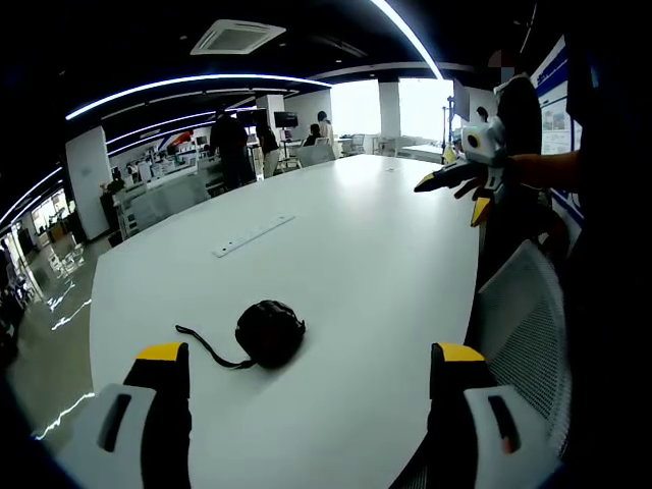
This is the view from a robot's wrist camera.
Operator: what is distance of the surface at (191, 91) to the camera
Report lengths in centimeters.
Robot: 346.5 cm
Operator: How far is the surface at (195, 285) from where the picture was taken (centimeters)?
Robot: 43.8 cm
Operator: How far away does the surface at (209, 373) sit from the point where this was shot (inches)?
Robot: 10.1 in
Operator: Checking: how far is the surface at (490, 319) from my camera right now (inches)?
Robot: 11.6 in
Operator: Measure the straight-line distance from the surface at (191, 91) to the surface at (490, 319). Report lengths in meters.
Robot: 6.112 m
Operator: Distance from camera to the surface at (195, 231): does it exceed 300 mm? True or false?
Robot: true
